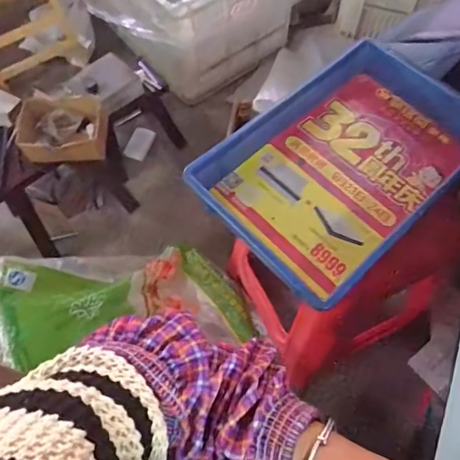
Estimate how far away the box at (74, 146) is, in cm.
91.4
